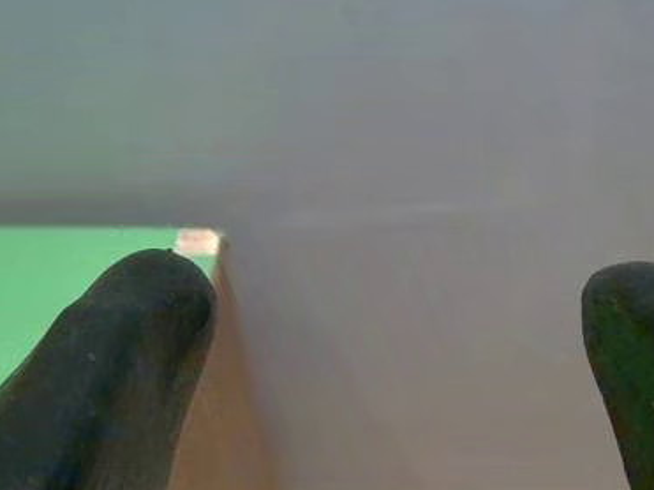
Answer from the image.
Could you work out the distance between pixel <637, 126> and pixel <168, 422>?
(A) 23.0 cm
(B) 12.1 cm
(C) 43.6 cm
(C) 43.6 cm
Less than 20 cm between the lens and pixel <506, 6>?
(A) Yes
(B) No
(B) No
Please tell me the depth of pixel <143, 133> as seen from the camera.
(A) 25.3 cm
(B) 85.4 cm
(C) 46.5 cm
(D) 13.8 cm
(C) 46.5 cm
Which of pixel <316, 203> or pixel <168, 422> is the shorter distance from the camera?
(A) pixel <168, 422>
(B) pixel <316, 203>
(A) pixel <168, 422>
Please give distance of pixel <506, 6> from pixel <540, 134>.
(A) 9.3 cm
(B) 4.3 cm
(A) 9.3 cm
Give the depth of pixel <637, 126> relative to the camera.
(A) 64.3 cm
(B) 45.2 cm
(B) 45.2 cm
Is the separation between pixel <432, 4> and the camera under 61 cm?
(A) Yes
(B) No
(A) Yes
